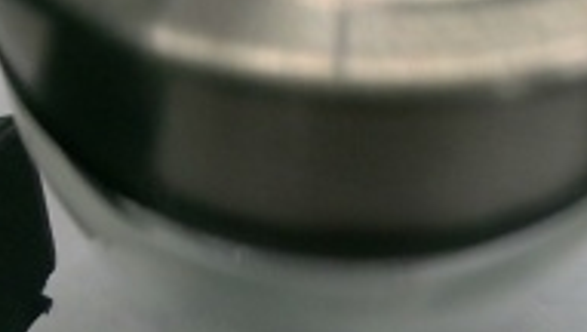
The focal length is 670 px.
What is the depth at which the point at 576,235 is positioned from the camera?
5.84 inches

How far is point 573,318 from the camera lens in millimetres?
137

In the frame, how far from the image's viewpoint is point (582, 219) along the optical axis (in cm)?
15.1

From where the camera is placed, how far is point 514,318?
0.137 metres

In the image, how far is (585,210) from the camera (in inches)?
5.98

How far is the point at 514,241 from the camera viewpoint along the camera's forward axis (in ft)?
0.481

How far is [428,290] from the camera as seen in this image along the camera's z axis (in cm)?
13.1

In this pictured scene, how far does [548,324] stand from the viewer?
0.137 m
